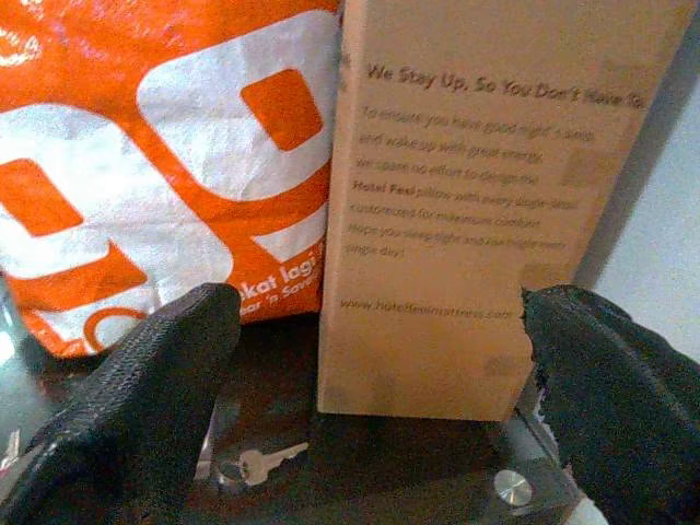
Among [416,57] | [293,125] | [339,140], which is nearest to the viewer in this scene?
[416,57]

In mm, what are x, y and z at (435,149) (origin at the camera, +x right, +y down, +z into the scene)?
(52, -66, 266)

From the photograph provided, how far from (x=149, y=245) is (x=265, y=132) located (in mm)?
131

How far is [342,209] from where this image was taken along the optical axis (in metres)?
0.289

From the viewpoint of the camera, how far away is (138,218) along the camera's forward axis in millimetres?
343

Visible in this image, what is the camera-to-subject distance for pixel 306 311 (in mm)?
472

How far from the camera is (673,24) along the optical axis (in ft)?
0.769

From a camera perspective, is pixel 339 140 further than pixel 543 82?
Yes

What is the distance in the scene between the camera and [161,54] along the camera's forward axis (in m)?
0.293

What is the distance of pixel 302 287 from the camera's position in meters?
0.435

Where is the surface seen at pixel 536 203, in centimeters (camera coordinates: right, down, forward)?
(12.1, -3.5, 28.4)

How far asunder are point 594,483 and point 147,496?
0.073m

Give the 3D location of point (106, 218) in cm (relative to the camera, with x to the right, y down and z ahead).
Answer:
(-18.6, -3.1, 33.7)

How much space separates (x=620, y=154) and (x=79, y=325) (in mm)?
431

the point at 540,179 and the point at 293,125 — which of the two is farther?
the point at 293,125

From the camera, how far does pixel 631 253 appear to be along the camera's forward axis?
0.319 metres

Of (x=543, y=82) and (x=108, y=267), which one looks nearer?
(x=543, y=82)

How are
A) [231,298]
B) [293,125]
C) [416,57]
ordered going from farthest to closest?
1. [293,125]
2. [416,57]
3. [231,298]

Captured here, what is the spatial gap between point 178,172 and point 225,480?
0.232 metres

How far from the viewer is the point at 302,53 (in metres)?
0.331

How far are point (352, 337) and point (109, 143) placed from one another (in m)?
0.228

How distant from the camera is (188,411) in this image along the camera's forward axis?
2.93 inches

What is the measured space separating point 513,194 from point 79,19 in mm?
296
